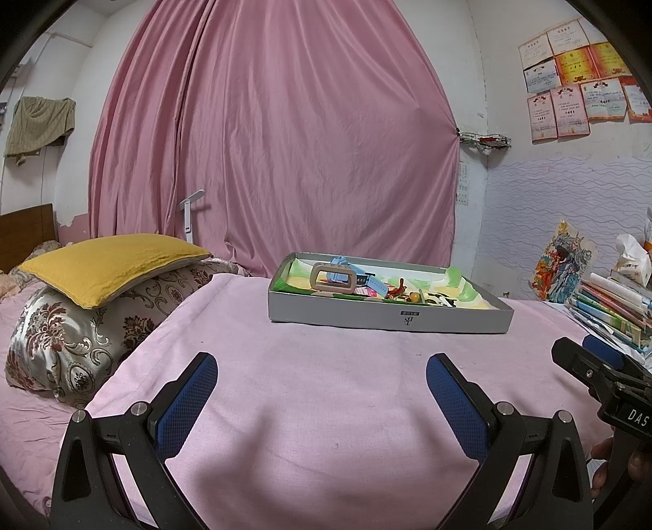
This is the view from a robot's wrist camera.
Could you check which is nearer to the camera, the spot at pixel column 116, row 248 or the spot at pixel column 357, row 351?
The spot at pixel column 357, row 351.
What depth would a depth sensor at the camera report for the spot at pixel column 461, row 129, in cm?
The spot at pixel column 461, row 129 sits about 111.2 cm away.
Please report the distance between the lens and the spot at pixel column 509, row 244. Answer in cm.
The spot at pixel column 509, row 244 sits about 106.5 cm away.
